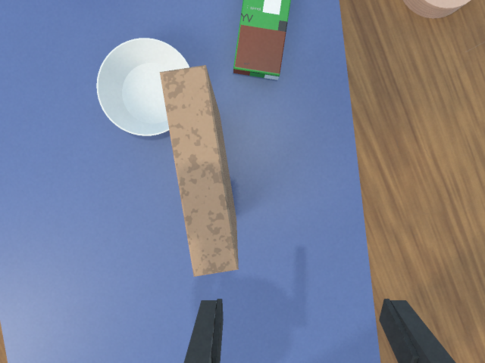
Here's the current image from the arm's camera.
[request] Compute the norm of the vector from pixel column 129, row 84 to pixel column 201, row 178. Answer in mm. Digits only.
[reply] 176
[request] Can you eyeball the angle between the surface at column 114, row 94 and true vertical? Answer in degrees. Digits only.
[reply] 28
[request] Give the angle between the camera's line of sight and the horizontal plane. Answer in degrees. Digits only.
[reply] 87
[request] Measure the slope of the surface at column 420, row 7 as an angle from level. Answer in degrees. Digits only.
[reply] 90
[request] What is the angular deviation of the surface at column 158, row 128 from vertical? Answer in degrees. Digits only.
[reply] 27
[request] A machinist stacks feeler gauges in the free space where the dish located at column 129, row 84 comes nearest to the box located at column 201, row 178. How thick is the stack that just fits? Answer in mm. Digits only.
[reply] 4
